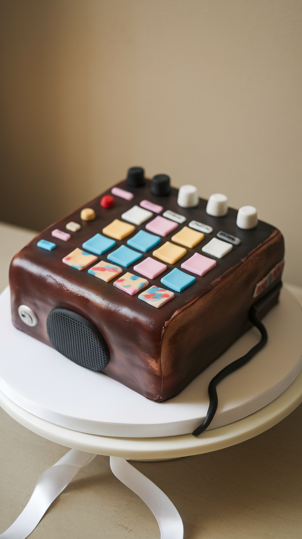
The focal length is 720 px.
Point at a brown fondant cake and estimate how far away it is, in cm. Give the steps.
Pixel: (145, 283)
Opposite edges: (12, 302), (281, 266)
Apparent size = √((281 − 12)² + (302 − 266)²) = 271 px
Actual size ≈ 28.4 cm
Distance = focal length × actual size ÷ apparent size = 720 × 28.4 ÷ 271 = 75.5 cm
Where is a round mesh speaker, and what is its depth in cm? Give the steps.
Pixel: (77, 339)
Opposite edges: (49, 314), (105, 365)
Apparent size = √((105 − 49)² + (365 − 314)²) = 76 px
Actual size ≈ 7.9 cm
Distance = focal length × actual size ÷ apparent size = 720 × 7.9 ÷ 76 = 74.8 cm
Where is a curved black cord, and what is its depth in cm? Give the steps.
Pixel: (232, 369)
Opposite edges: (193, 435), (261, 322)
Apparent size = √((261 − 193)² + (435 − 322)²) = 132 px
Actual size ≈ 13.7 cm
Distance = focal length × actual size ÷ apparent size = 720 × 13.7 ÷ 132 = 74.7 cm
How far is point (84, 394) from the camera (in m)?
0.729
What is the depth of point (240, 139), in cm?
101.4
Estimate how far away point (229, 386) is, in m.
0.740
